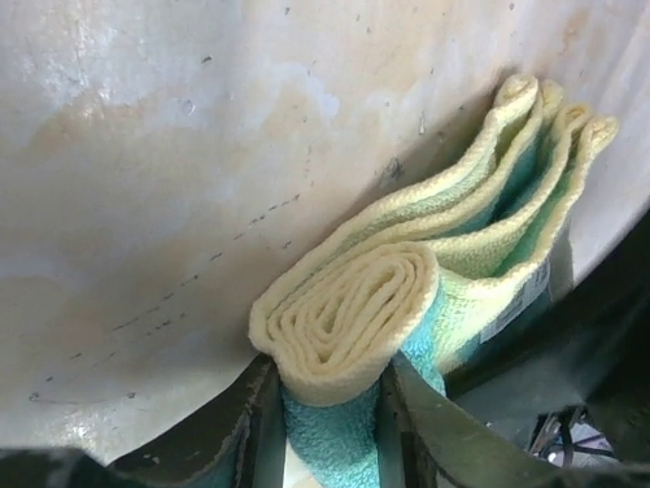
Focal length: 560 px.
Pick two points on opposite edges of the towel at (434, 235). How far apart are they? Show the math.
Actual size ~ 12.3 cm
Edges: (300, 456), (531, 77)
Size in pixels = sqrt((531 - 300)**2 + (456 - 77)**2) = 444 px
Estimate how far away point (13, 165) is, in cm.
8.2
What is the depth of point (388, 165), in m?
0.145
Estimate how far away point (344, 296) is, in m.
0.136
